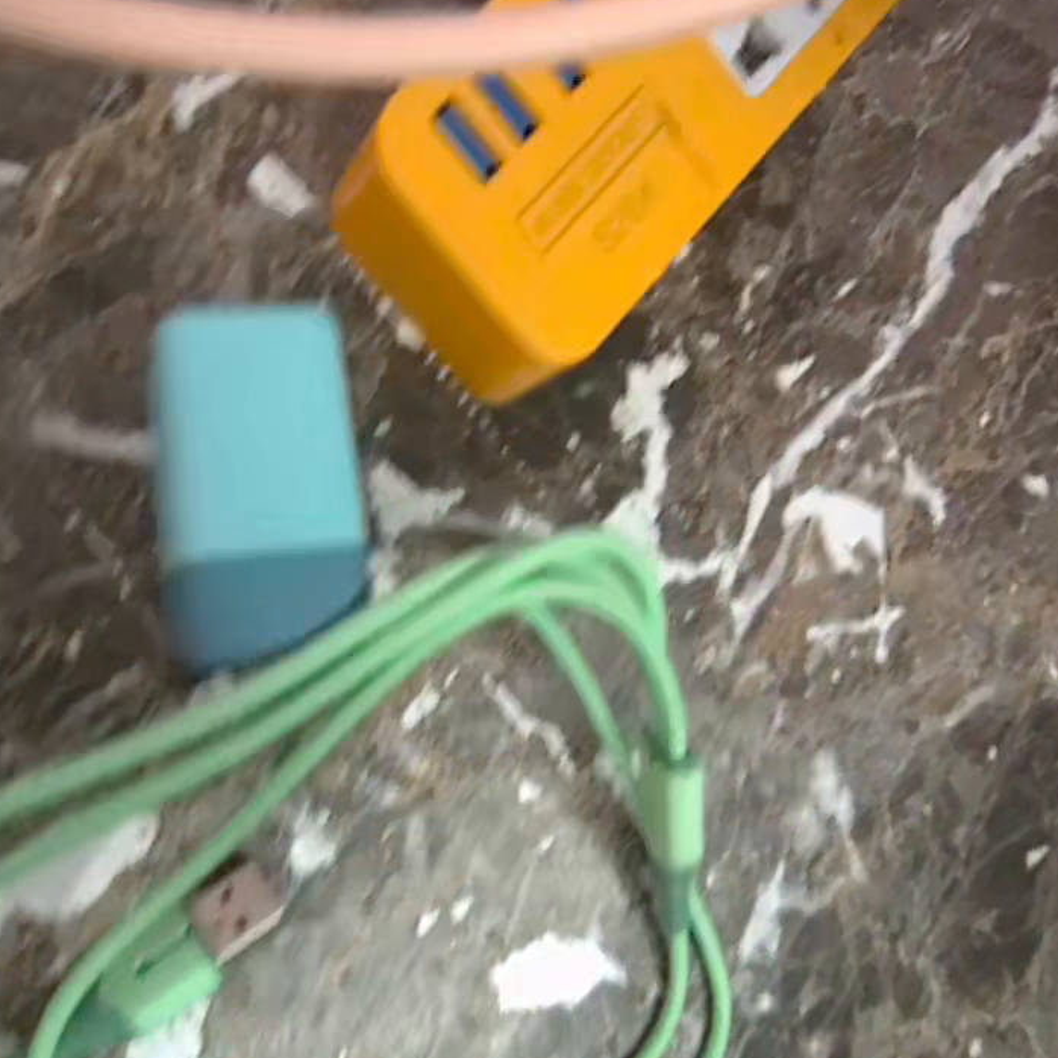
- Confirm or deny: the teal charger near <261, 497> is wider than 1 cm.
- yes
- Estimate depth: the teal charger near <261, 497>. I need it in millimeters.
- 138 mm
